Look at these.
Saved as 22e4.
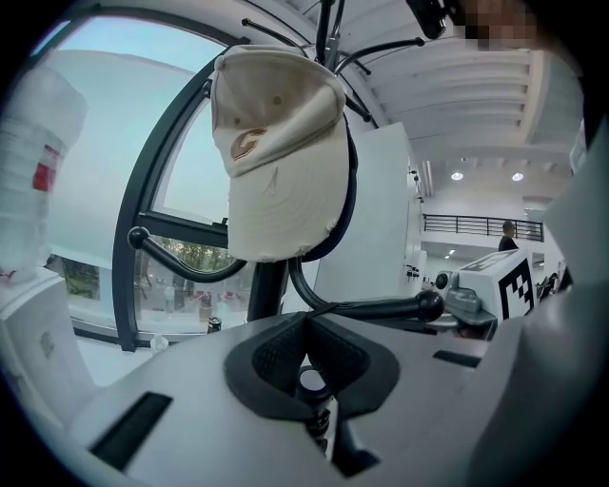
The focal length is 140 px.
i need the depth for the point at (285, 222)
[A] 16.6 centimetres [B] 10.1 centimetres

B

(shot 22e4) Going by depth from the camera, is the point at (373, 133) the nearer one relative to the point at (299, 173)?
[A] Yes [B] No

B

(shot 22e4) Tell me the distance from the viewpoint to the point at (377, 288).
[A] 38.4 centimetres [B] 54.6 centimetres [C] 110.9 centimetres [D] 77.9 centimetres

B

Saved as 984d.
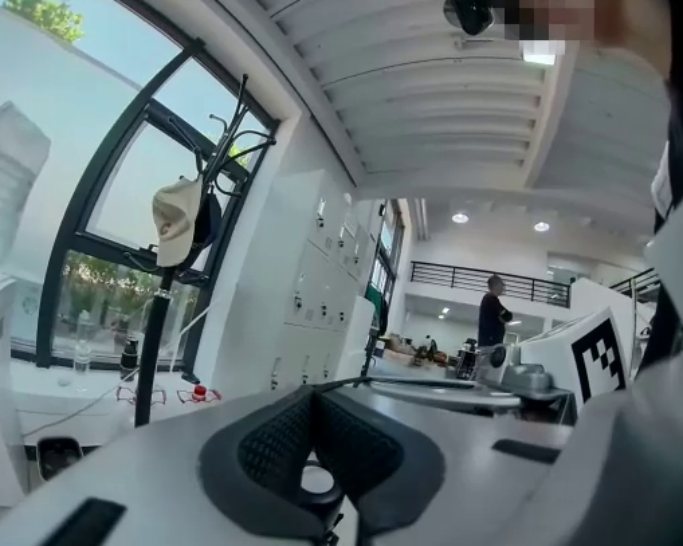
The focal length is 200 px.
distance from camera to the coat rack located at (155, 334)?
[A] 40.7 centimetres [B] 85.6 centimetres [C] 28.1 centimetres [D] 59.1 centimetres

A

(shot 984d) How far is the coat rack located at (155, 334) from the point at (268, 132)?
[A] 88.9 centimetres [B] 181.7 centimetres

B

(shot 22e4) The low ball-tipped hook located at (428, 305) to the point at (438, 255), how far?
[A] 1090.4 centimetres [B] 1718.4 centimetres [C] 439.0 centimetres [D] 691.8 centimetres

D

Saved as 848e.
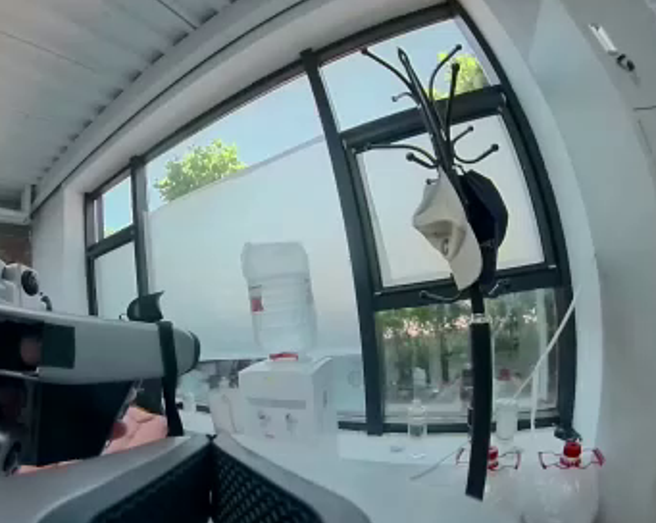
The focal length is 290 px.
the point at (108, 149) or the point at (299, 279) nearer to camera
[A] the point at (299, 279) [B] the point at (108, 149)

A

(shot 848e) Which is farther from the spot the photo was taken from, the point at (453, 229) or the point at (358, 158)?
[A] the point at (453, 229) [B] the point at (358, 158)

B

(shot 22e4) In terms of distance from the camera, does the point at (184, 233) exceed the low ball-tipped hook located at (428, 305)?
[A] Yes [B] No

A

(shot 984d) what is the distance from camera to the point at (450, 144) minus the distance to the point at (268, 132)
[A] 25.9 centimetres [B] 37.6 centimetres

A

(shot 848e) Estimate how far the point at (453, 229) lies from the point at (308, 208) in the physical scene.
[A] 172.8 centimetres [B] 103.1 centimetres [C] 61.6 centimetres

B

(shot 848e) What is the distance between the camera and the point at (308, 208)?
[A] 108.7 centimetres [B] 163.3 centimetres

B

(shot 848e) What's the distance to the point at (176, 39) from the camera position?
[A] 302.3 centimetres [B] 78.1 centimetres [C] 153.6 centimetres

C

